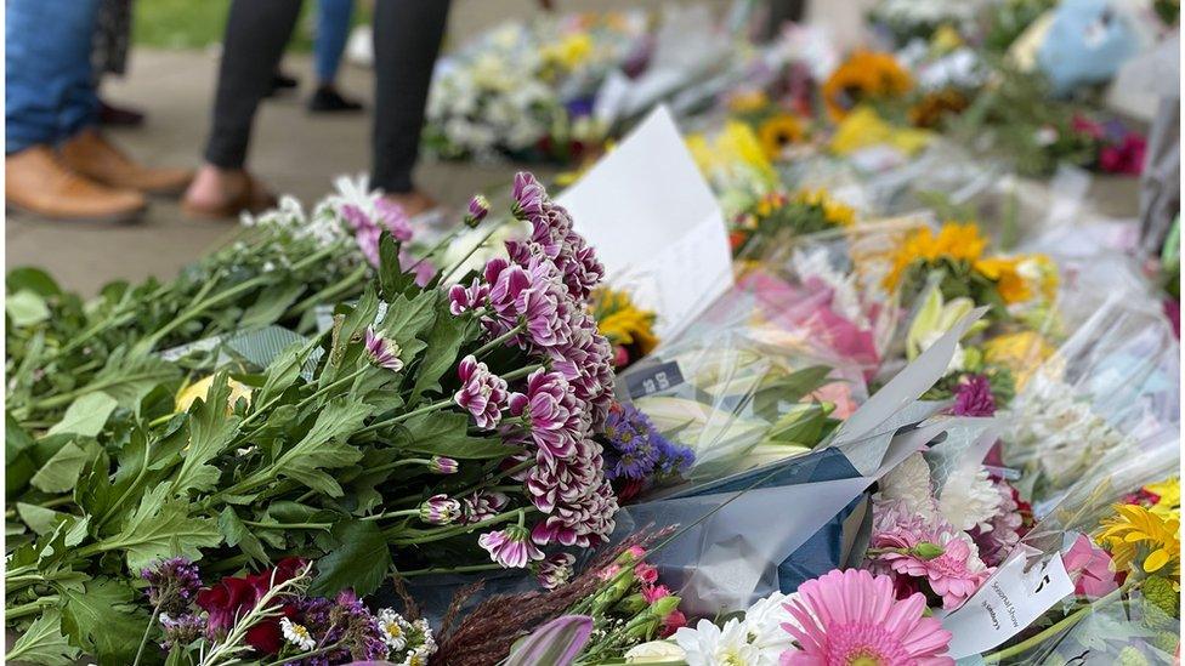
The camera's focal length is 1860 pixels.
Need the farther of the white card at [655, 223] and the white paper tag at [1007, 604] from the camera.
white card

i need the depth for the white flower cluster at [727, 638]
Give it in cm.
103.3

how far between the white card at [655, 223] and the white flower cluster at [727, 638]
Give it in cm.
50.8

